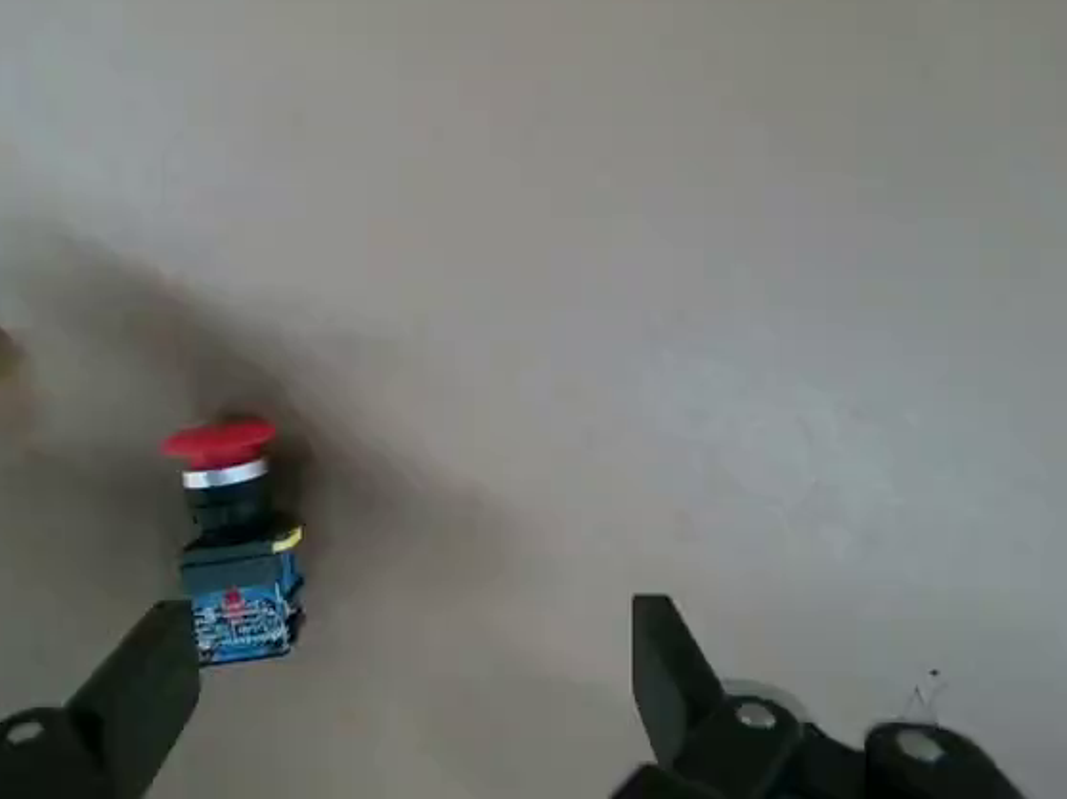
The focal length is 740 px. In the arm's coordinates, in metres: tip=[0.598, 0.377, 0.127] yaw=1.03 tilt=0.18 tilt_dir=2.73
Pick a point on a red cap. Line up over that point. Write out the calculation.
Red cap: at (232, 444)
Spot straight below the gripper: (447, 514)
Offset right in the image: about -0.071 m
Offset up in the image: about 0.027 m
Image right, in the arm's axes = (cos(yaw), sin(yaw)) = (cos(1.03), sin(1.03)) = (0.515, 0.857)
Image up, in the arm's axes = (-sin(yaw), cos(yaw)) = (-0.857, 0.515)
Move = offset right * image right + offset up * image up = -0.071 * (0.515, 0.857) + 0.027 * (-0.857, 0.515) = (-0.060, -0.047) m
New position = tip + move = (0.598, 0.377) + (-0.060, -0.047) = (0.538, 0.330) m
Distance to move = sqrt((-0.060)^2 + (-0.047)^2) = 0.076 m
Lined up to begin with (within 0.02 m)? 0.076 >= 0.02, so no
